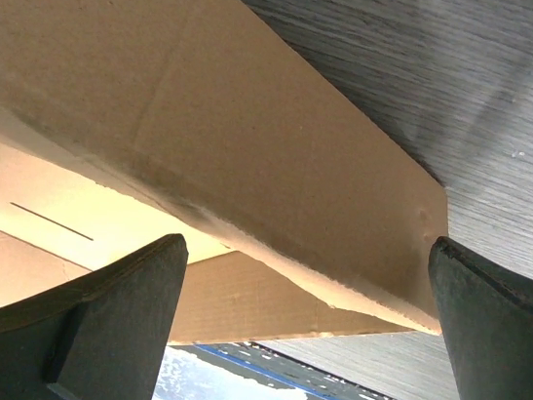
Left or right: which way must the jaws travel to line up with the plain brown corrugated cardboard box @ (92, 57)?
Hmm, left.
